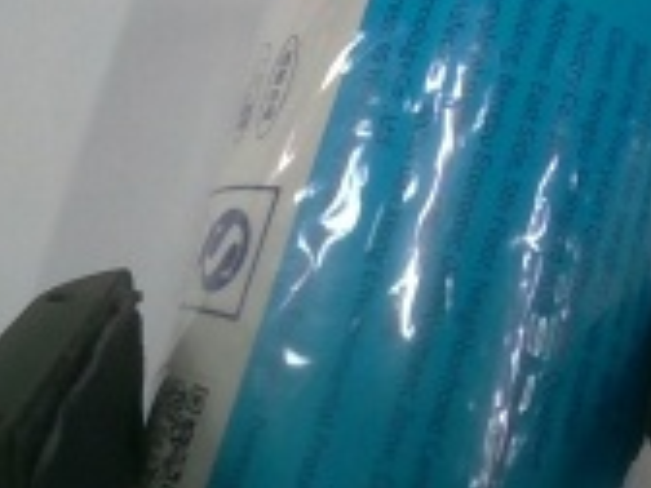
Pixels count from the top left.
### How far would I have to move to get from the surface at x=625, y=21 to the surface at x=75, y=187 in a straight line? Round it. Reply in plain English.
The surface at x=625, y=21 and the surface at x=75, y=187 sit about 9 cm from each other.

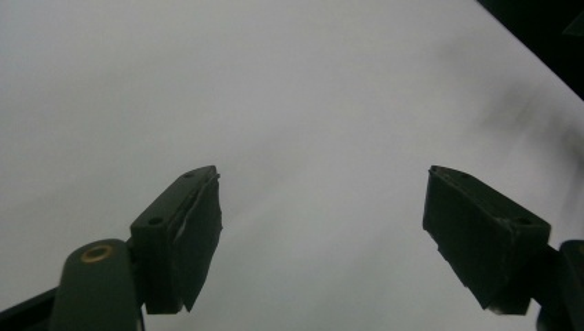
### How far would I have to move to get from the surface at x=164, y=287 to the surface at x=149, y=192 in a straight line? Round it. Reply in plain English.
The surface at x=164, y=287 and the surface at x=149, y=192 sit about 9 cm from each other.

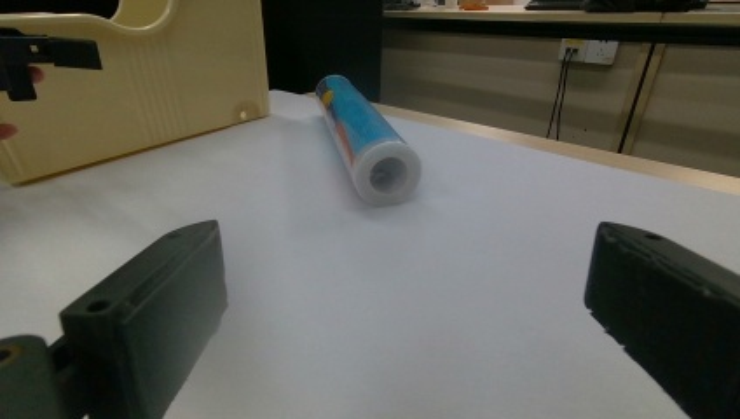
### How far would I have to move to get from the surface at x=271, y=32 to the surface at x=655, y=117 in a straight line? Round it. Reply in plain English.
The surface at x=271, y=32 and the surface at x=655, y=117 sit about 128 cm from each other.

